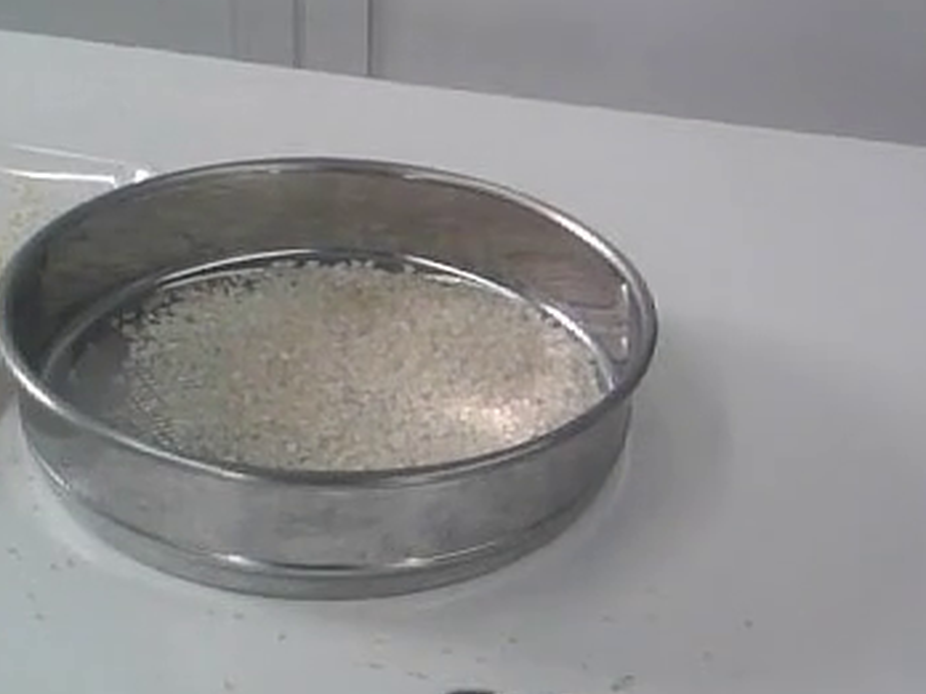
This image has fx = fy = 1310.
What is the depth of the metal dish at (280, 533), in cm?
37.7
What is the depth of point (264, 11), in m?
1.073
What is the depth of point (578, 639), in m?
0.368
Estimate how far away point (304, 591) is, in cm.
36.7
